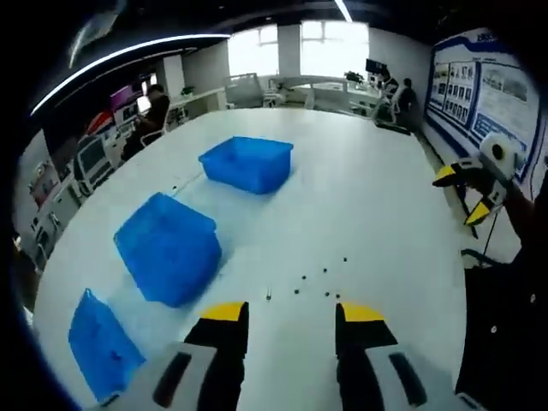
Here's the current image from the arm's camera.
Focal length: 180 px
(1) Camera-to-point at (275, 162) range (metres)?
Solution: 0.301 meters
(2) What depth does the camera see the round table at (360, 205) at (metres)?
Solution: 0.287 meters
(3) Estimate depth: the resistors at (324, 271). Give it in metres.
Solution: 0.211 meters
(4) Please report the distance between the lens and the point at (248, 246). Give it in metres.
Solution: 0.242 meters
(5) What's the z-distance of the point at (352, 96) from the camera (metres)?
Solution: 1.602 meters
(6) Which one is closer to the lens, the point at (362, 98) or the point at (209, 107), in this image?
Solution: The point at (362, 98)
